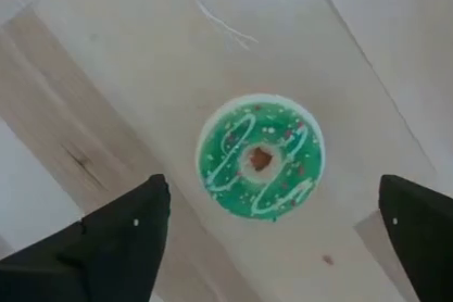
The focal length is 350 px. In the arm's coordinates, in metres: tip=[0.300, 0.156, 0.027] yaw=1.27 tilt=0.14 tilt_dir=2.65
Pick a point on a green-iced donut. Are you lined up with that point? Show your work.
Green-iced donut: pixel (261, 122)
Spot straight below the gripper: (269, 168)
Offset right in the picture: about -0.004 m
Offset up in the picture: about 0.017 m
Picture right, in the arm's axes = (cos(yaw), sin(yaw)) = (cos(1.27), sin(1.27)) = (0.296, 0.955)
Picture up, in the arm's axes = (-sin(yaw), cos(yaw)) = (-0.955, 0.296)
Move = offset right * picture right + offset up * picture up = -0.004 * (0.296, 0.955) + 0.017 * (-0.955, 0.296) = (-0.017, 0.001) m
Target = tip + move = (0.300, 0.156) + (-0.017, 0.001) = (0.283, 0.157) m
Length of the move = sqrt((-0.017)^2 + 0.001^2) = 0.017 m
Lined up (within 0.02 m)? 0.017 < 0.02, so yes
